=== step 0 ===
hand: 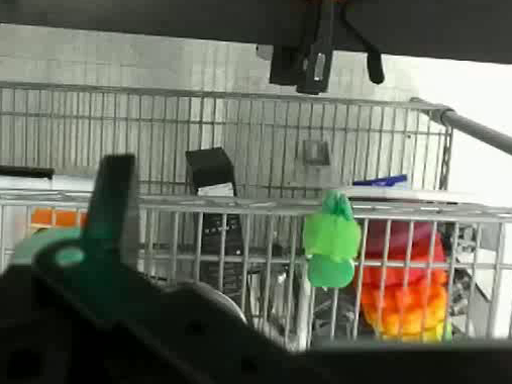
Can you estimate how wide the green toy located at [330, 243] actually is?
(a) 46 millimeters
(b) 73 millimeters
(a) 46 millimeters
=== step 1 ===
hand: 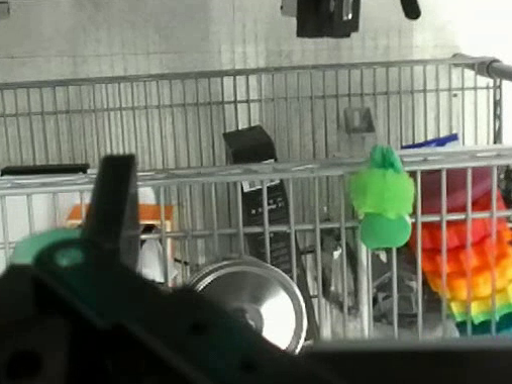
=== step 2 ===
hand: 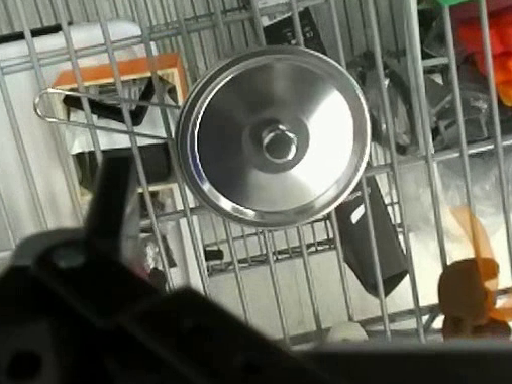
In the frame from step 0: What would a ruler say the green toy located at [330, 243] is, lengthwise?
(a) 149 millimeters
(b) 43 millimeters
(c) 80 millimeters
(c) 80 millimeters
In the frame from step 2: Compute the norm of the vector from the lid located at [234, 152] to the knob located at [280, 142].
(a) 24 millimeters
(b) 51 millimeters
(a) 24 millimeters
